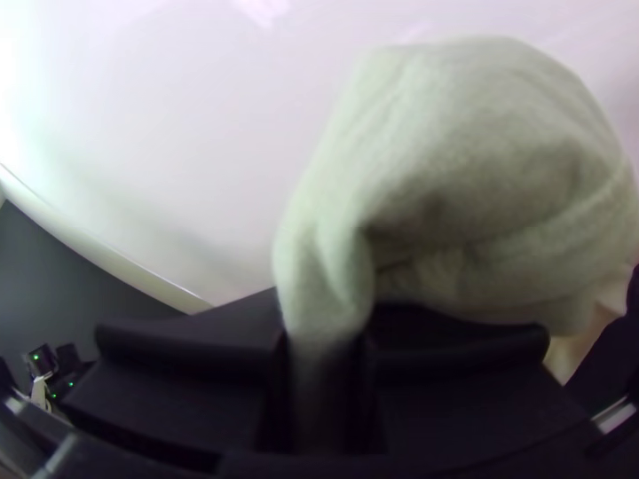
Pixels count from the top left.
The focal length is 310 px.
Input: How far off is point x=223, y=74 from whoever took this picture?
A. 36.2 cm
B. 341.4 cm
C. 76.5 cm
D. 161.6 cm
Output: A. 36.2 cm
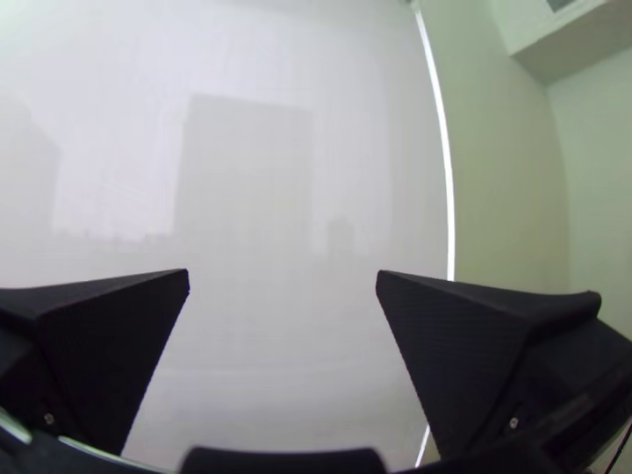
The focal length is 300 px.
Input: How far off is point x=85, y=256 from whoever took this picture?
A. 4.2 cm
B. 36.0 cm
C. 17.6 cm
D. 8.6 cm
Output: B. 36.0 cm
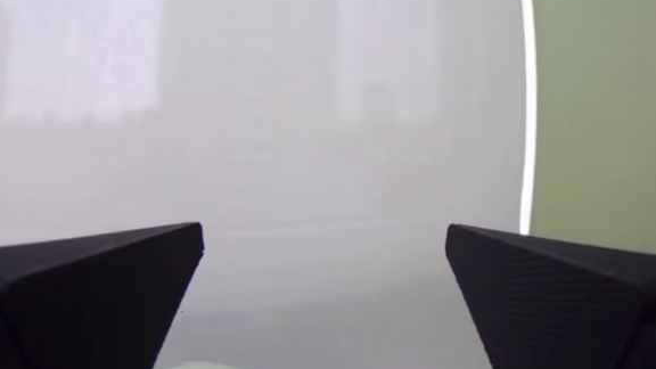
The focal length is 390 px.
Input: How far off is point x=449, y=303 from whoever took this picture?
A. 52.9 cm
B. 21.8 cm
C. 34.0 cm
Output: A. 52.9 cm
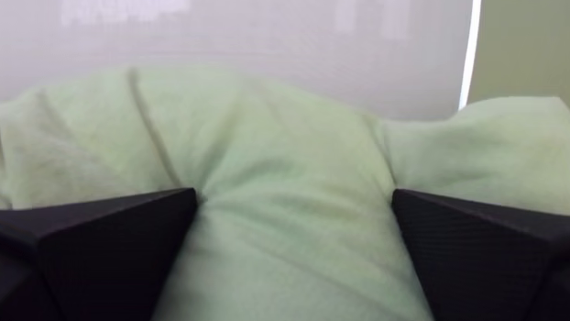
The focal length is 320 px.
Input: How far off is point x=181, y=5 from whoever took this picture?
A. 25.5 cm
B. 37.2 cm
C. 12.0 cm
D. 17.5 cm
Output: B. 37.2 cm
